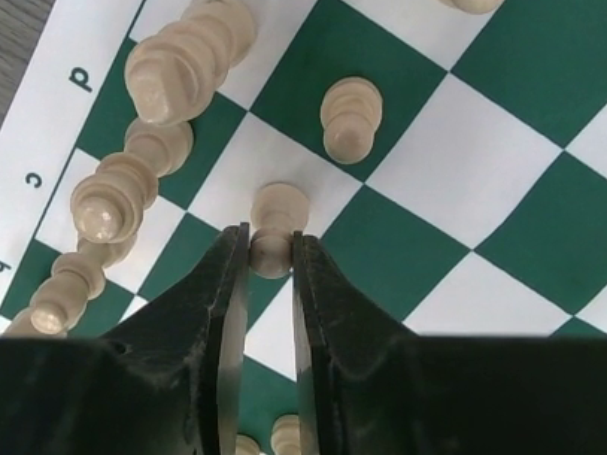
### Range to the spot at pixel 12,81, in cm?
15.5

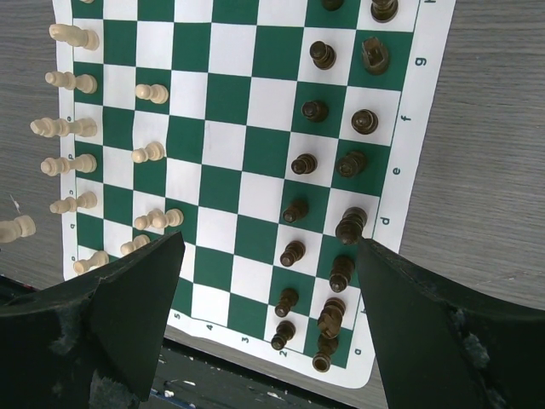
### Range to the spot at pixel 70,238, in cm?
35.8

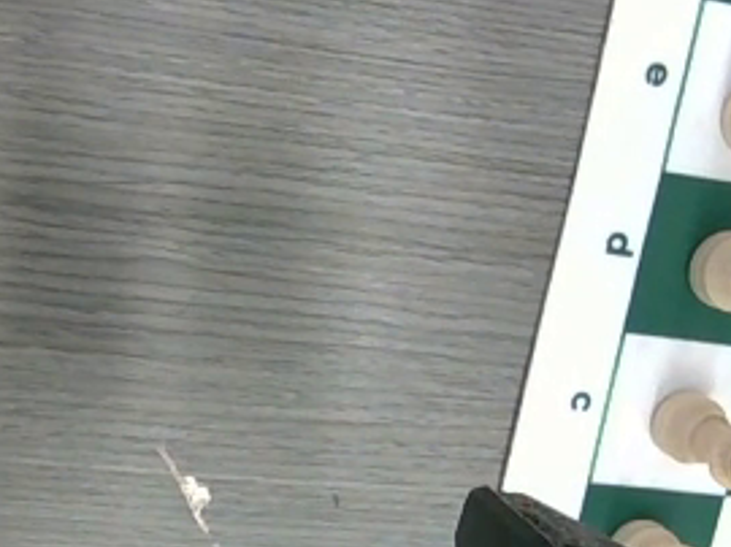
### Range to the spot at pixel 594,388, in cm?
25.9

